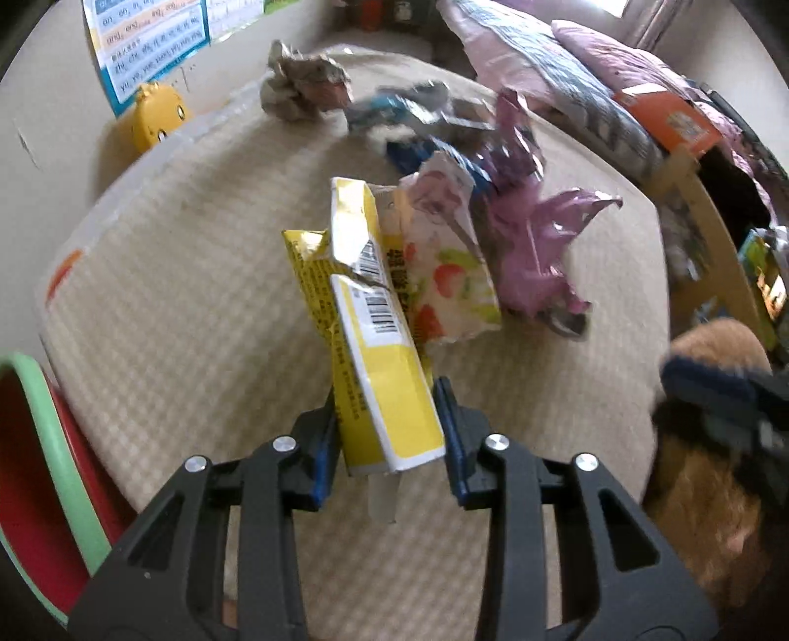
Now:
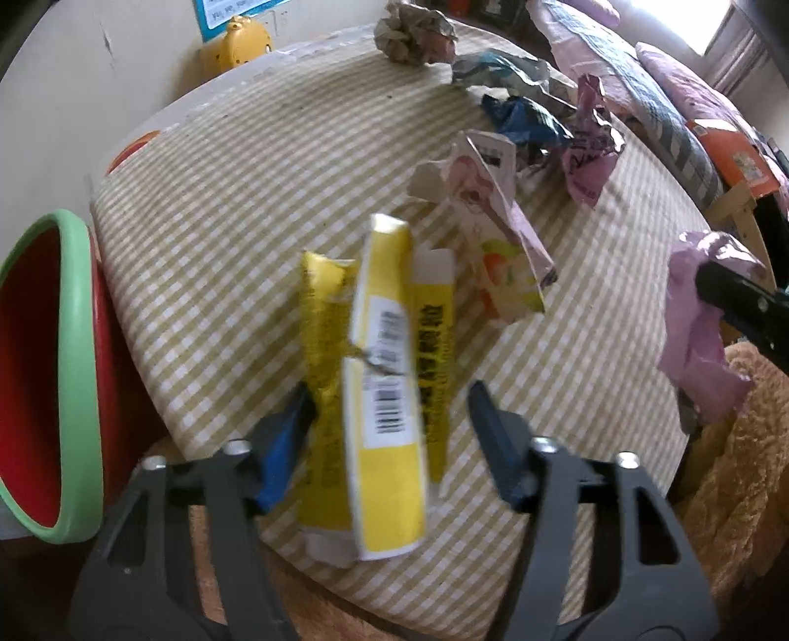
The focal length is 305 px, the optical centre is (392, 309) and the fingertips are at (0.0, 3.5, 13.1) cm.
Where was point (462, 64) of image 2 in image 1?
[355, 112]
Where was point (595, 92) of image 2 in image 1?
[515, 108]
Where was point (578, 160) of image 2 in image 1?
[499, 191]
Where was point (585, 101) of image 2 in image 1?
[504, 120]
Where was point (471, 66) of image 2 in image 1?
[363, 113]
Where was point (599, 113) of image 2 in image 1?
[520, 132]
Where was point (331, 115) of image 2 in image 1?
[231, 209]
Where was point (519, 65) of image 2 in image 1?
[414, 99]
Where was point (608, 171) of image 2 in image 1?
[532, 195]
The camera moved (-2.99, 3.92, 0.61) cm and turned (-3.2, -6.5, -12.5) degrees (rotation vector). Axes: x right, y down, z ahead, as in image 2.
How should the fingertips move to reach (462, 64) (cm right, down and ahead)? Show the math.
Match in image 1: (355, 112)
Lens distortion: too large to triangulate
Depth by eye ≈ 18.6 cm
Right of the camera ≈ 5.8 cm
Down from the camera ≈ -20.4 cm
Offset = (right, down, depth) - fingertips = (5.8, -20.4, 18.6) - (0.0, 3.5, 13.1) = (5.8, -23.9, 5.5) cm
Between the fingers? no
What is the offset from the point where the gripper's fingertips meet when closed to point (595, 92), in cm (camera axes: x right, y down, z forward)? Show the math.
Match in image 1: (515, 108)
Lens distortion: too large to triangulate
Depth by eye ≈ 15.4 cm
Right of the camera ≈ 16.3 cm
Down from the camera ≈ -17.4 cm
Offset = (right, down, depth) - fingertips = (16.3, -17.4, 15.4) - (0.0, 3.5, 13.1) = (16.3, -20.9, 2.3) cm
Between the fingers? no
